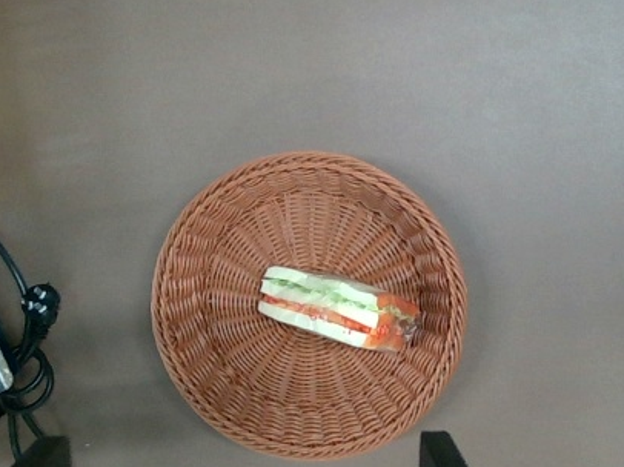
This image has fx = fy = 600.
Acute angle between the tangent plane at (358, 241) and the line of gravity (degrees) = 89
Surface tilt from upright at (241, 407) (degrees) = 30
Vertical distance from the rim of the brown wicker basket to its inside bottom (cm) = 4.4
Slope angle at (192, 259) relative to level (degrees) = 54
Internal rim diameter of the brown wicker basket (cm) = 27.2
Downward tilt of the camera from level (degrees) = 83
